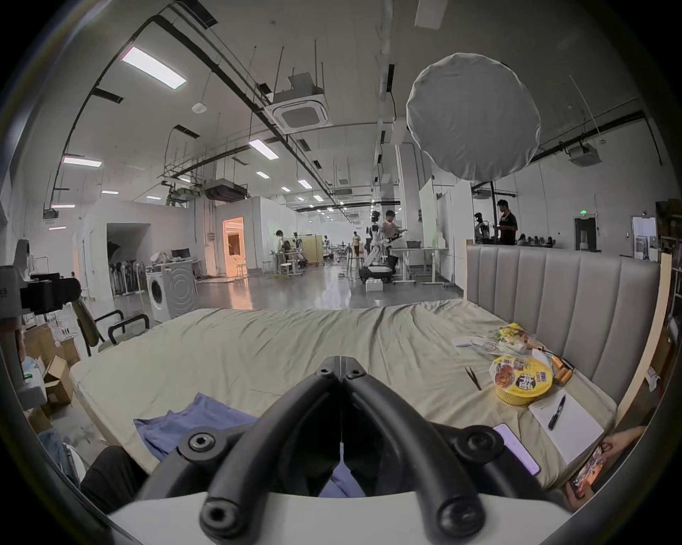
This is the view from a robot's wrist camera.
From the viewpoint of this shot, is the spot at pixel 236,218 under 4 m away? No.
checking depth order, the spot at pixel 362,95 or the spot at pixel 207,157 nearer the camera? The spot at pixel 362,95.
Is the spot at pixel 284,221 more distant from the camera than 13 m? No.
Which is further into the scene, the spot at pixel 287,354 or the spot at pixel 400,372? The spot at pixel 287,354.
distance camera the spot at pixel 413,166 5.47 m.
distance from the spot at pixel 287,354 to the spot at pixel 400,372? 0.41 m.
What's the 3D distance the spot at pixel 207,157 to the spot at pixel 284,221? 4.17 m.
